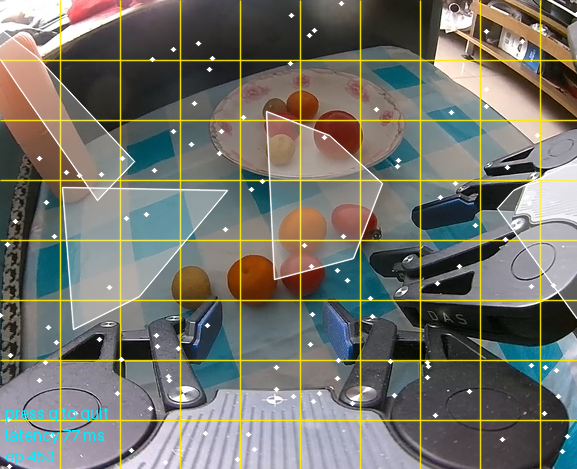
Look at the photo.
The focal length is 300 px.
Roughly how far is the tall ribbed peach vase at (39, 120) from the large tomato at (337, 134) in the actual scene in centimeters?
Roughly 26.3 centimeters in a straight line.
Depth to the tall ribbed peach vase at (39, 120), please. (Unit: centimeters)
18.2 centimeters.
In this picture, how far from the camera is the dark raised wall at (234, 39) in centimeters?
Roughly 30.8 centimeters.
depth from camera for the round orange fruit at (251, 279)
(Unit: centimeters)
Roughly 18.5 centimeters.
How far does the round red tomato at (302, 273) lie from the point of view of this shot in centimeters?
It's 18.8 centimeters away.
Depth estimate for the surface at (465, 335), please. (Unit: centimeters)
Roughly 9.7 centimeters from the viewpoint.
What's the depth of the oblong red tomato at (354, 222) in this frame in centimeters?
20.7 centimeters from the camera.
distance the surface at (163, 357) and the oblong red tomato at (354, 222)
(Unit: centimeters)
The distance is about 16.0 centimeters.
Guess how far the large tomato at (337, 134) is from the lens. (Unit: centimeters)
Close to 23.8 centimeters.
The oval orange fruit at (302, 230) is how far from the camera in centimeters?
About 20.1 centimeters.
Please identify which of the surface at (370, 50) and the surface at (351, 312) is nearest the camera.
The surface at (351, 312) sits closer.
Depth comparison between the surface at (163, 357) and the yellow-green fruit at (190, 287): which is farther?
The yellow-green fruit at (190, 287), it's more distant.
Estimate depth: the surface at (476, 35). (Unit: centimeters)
Looks like 93.2 centimeters.
